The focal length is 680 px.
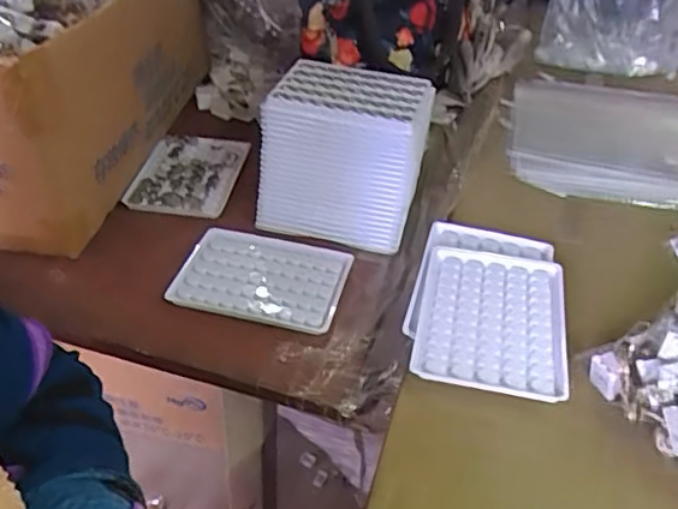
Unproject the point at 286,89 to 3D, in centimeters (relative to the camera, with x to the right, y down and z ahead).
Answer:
(-4.3, -13.5, 55.4)

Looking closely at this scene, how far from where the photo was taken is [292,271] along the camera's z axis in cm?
54.4

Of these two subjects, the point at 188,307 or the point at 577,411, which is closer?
the point at 577,411

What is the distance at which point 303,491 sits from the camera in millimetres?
1215

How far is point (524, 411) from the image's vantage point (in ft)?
1.324

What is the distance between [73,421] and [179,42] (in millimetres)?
492

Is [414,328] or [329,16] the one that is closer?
[414,328]

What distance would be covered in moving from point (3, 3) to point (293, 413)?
81.2cm

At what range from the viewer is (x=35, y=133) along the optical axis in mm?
490

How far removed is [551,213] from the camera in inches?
23.66

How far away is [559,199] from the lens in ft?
1.944

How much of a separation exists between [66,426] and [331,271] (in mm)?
251

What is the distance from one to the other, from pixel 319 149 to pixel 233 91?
0.868 ft

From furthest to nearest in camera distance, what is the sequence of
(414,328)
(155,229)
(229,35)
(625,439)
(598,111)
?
(229,35)
(598,111)
(155,229)
(414,328)
(625,439)

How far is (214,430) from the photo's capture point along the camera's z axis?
3.836 feet

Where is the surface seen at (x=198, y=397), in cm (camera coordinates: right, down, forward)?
(-23.1, 23.7, 111.8)

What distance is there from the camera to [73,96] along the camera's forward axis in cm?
52.7

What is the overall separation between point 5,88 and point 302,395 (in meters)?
0.292

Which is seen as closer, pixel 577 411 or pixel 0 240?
pixel 577 411

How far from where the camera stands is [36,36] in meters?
0.511

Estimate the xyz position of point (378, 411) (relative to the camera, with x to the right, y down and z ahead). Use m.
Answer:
(0.026, 0.106, 0.457)

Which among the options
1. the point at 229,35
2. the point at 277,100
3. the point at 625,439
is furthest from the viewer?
the point at 229,35

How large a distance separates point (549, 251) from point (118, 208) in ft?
1.225
